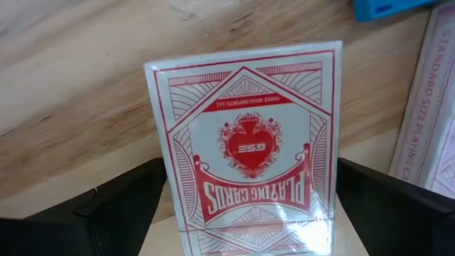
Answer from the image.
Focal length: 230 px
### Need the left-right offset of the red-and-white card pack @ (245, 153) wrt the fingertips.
Roughly 0.4 centimeters left for the red-and-white card pack @ (245, 153).

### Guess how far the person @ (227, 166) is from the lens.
There isn't a person in this view.

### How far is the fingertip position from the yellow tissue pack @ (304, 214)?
I don't see a yellow tissue pack.

